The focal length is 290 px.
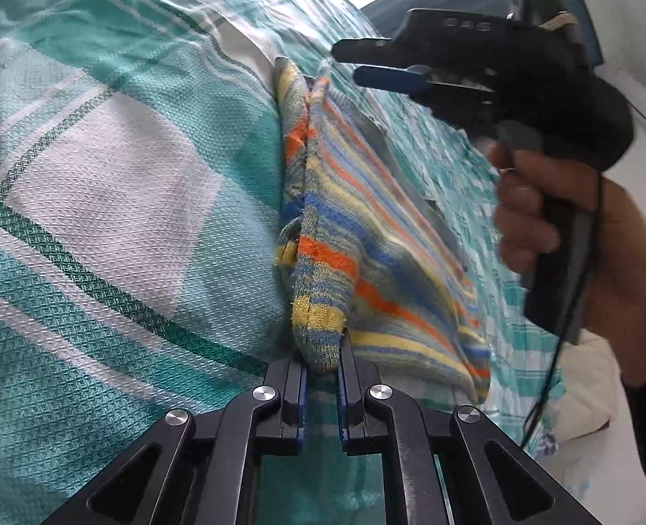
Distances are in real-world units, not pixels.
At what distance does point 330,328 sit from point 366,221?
0.082 m

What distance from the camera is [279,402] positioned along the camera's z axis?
0.077 m

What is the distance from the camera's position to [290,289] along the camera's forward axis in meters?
0.119

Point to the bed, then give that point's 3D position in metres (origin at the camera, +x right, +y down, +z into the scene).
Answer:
[90, 165], at (-0.072, -0.030, 0.063)

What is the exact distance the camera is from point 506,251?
0.138 m

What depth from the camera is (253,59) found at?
15.3cm

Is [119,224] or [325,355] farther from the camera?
[325,355]

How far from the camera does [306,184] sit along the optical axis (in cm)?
13.7

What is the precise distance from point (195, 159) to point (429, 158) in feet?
1.885

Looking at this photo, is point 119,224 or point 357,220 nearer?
point 119,224

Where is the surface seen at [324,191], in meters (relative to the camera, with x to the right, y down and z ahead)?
(0.001, -0.037, 0.144)

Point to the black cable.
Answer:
(555,362)

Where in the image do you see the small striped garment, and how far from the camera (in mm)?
[350,235], 150 mm

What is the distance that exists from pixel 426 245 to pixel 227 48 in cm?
24.8

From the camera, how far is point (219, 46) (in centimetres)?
12.8

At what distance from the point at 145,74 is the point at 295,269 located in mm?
113

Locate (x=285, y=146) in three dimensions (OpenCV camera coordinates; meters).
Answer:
(-0.021, -0.065, 0.149)

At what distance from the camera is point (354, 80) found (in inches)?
6.43

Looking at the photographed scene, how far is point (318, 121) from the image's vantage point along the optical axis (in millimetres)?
165

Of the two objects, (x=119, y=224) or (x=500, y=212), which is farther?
(x=500, y=212)
